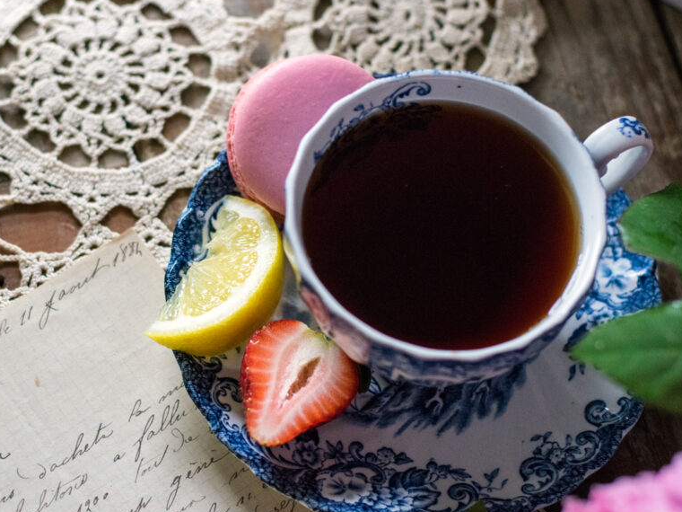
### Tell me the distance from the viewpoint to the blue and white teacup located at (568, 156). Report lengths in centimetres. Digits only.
30.5

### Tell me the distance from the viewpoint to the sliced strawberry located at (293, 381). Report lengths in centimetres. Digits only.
31.7

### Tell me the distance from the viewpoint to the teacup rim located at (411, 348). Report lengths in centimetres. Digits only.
28.3

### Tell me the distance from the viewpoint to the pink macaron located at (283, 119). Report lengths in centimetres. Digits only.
33.3

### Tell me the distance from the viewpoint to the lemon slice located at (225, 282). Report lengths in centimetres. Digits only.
32.5

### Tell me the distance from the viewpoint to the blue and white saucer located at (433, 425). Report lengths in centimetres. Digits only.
32.5

